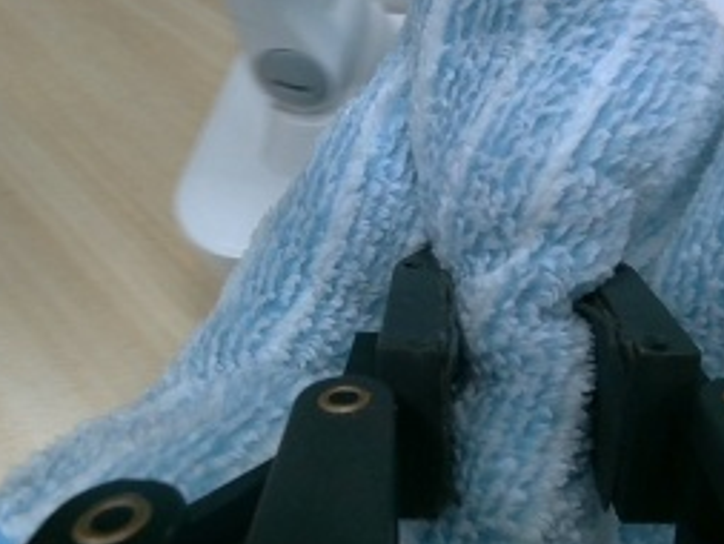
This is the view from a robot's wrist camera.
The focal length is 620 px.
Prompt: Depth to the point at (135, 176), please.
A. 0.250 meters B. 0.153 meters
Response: B

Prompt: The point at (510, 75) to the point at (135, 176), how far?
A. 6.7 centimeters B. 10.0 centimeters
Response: B

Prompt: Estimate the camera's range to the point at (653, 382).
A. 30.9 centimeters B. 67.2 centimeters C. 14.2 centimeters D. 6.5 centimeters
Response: D

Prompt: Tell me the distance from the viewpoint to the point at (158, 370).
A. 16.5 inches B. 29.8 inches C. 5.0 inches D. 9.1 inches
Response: C

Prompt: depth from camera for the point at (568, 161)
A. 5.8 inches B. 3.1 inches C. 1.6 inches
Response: B

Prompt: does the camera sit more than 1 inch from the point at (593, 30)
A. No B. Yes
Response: B

